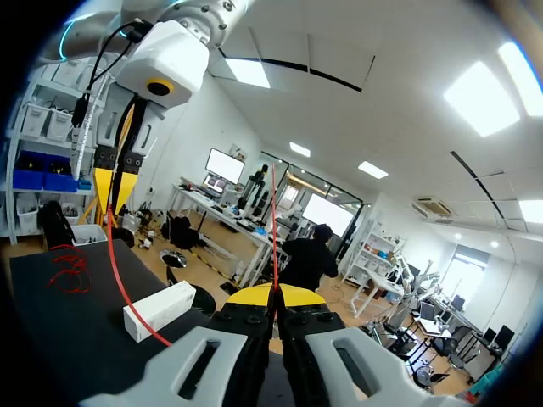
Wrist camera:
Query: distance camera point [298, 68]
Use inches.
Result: I'd estimate 60.0in.
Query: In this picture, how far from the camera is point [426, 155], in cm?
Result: 167.7cm from the camera.
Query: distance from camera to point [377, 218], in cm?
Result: I'd estimate 424.0cm.
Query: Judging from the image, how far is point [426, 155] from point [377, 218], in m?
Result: roughly 2.832m
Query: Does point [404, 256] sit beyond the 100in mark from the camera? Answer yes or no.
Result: Yes
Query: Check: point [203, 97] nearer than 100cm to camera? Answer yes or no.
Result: No
